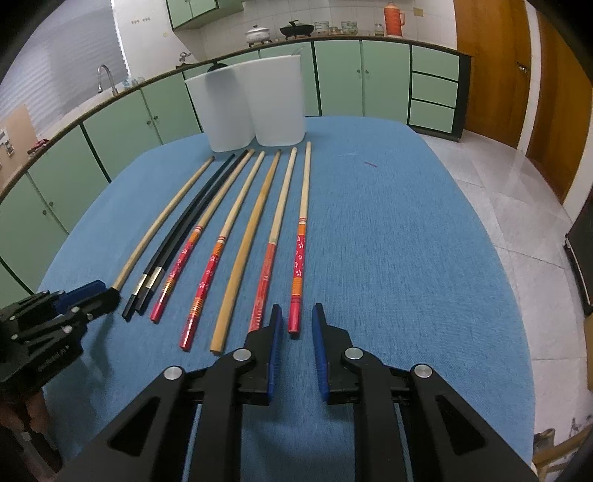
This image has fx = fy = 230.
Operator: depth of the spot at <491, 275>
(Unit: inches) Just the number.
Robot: 4.7
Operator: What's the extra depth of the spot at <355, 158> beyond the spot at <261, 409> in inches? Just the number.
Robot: 5.6
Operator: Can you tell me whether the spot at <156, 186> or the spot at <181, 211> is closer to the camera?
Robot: spot at <181, 211>
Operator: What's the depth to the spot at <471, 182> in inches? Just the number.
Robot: 38.8
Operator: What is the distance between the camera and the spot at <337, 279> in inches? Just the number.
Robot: 5.4
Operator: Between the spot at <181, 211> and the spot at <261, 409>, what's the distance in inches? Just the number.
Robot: 7.8
